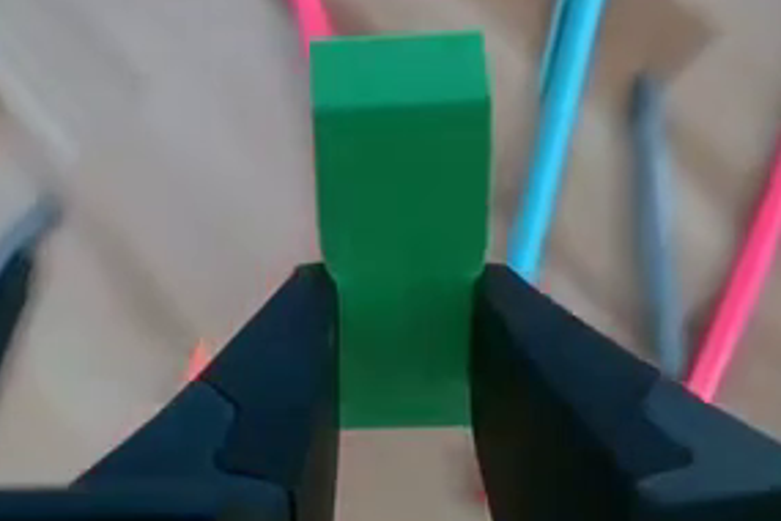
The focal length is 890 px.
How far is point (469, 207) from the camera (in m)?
0.098
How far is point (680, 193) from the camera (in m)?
0.256
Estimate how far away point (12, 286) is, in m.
0.282
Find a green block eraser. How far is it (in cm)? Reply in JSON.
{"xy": [398, 179], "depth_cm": 9.7}
